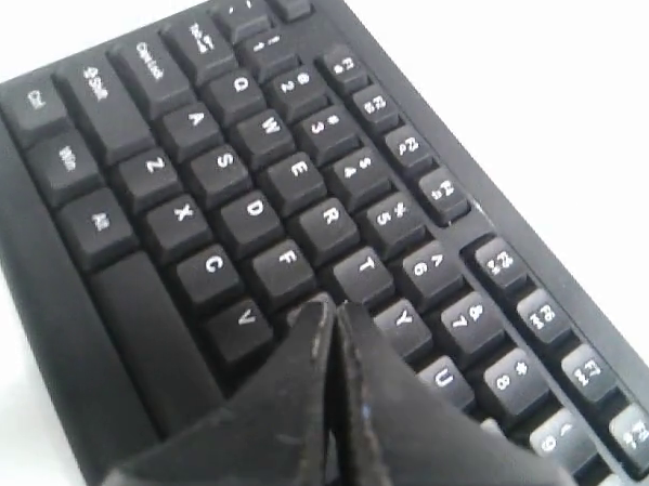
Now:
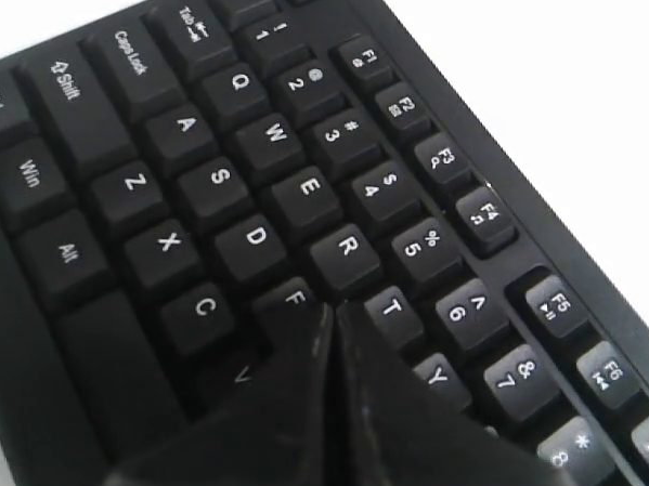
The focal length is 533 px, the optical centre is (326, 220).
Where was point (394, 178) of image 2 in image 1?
[369, 161]
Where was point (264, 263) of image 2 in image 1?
[262, 229]
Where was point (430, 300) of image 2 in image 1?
[399, 258]
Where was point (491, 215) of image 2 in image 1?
[448, 191]
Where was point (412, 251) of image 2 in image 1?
[383, 220]
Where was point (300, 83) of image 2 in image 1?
[291, 86]
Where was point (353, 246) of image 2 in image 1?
[335, 216]
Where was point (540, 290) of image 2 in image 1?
[487, 250]
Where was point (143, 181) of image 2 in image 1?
[161, 164]
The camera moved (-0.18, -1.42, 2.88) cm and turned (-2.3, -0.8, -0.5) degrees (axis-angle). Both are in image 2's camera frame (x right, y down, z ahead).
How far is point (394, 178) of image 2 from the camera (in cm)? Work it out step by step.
Match in image 1: (369, 161)
Lens distortion: small
Without the rotation = (369, 161) rotated by (2.3, 0.8, 0.5) degrees = (377, 140)
Parallax in y = 140 − 178 = -38 px
Pixels from centre = 140 − 220 = -80 px
Depth = (focal length × move down − pixels from centre × move ahead) ÷ parallax = (533 × (-1.42) − (-80) × 2.88) ÷ (-38) = (-756.86 − (-230.4)) ÷ (-38) = -526.46 ÷ (-38) = 13.9 cm
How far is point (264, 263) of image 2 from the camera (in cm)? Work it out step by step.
Match in image 1: (262, 229)
Lens distortion: small
Without the rotation = (262, 229) rotated by (2.3, 0.8, 0.5) degrees = (270, 207)
Parallax in y = 207 − 263 = -56 px
Pixels from centre = 207 − 220 = -13 px
Depth = (focal length × move down − pixels from centre × move ahead) ÷ parallax = (533 × (-1.42) − (-13) × 2.88) ÷ (-56) = (-756.86 − (-37.44)) ÷ (-56) = -719.42 ÷ (-56) = 12.8 cm
